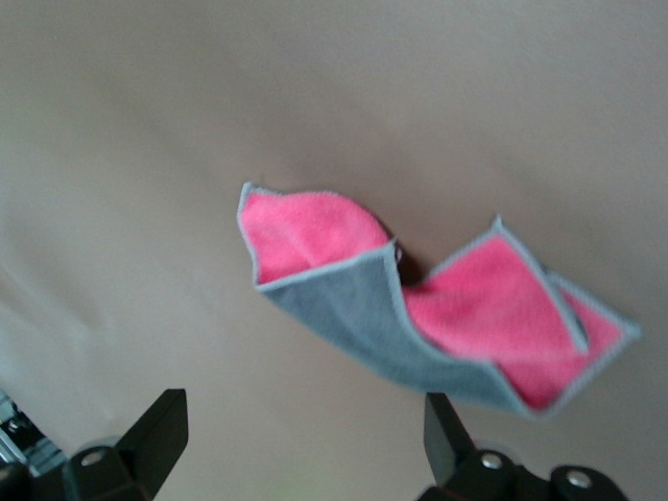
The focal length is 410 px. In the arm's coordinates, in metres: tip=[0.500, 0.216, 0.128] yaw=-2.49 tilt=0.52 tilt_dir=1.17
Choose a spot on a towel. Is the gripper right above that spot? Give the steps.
Towel: pixel (495, 331)
Spot straight below the gripper: (381, 307)
Gap right in the picture ~ 0.063 m
Gap up in the picture ~ -0.004 m
Picture right, in the arm's axes = (cos(yaw), sin(yaw)) = (cos(-2.49), sin(-2.49)) = (-0.795, -0.606)
Picture up, in the arm's axes = (-sin(yaw), cos(yaw)) = (0.606, -0.795)
Move = gap right * picture right + gap up * picture up = 0.063 * (-0.795, -0.606) + (-0.004) * (0.606, -0.795) = (-0.053, -0.035) m
New position = tip + move = (0.500, 0.216) + (-0.053, -0.035) = (0.447, 0.181) m
Length of the move = sqrt((-0.053)**2 + (-0.035)**2) = 0.064 m
Lined up (within 0.02 m)? 0.064 >= 0.02, so no
